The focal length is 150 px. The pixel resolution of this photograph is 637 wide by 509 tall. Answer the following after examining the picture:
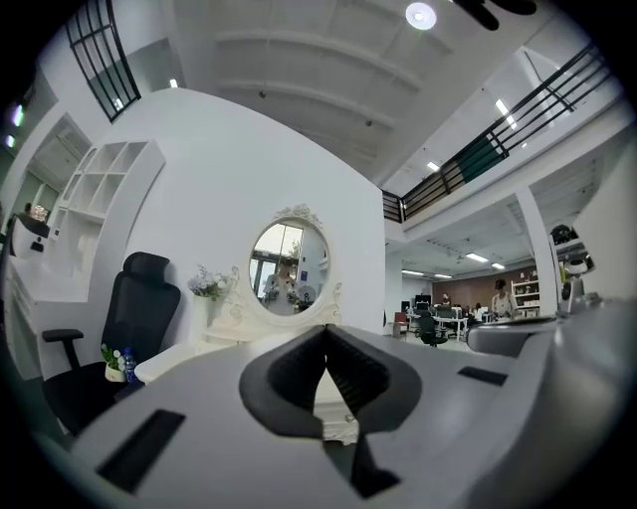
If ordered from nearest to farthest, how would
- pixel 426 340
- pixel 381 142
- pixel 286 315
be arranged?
pixel 286 315 < pixel 426 340 < pixel 381 142

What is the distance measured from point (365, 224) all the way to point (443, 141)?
4.46m

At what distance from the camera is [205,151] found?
0.86 m

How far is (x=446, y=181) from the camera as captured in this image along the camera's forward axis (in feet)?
7.29

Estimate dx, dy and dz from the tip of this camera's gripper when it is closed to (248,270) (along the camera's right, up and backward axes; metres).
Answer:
(-0.387, -0.037, -0.627)

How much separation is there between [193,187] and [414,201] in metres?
3.64

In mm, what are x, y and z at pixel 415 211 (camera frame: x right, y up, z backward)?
(1987, 895, -2807)

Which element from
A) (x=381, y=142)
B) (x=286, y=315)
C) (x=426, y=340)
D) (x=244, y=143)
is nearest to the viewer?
(x=286, y=315)

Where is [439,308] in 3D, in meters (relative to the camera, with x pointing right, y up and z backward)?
(4.119, -1.925, -4.279)

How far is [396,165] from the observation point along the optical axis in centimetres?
352.3

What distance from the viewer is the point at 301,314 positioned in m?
0.78

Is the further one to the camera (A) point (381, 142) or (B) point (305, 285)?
(A) point (381, 142)

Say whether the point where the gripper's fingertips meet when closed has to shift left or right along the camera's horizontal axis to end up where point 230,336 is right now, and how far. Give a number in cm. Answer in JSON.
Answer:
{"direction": "left", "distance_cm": 39.5}

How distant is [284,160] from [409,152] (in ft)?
12.60

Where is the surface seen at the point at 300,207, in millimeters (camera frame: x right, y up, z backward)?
(-127, 281, -882)

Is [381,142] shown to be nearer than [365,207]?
No

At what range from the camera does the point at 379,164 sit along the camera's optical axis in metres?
3.94

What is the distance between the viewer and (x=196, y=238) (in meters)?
0.71

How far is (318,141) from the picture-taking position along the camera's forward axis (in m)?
3.65

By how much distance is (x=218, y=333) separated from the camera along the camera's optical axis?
1.758 feet

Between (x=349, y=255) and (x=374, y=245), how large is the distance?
9.73 inches

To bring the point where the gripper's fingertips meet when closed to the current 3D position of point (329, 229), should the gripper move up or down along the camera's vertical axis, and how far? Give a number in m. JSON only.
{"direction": "up", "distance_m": 0.211}

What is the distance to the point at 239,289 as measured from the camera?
0.70 meters

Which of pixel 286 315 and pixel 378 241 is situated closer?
pixel 286 315

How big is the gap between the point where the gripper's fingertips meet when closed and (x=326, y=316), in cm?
77.3

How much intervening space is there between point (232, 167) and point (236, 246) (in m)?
0.60

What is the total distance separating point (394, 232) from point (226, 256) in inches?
120.56
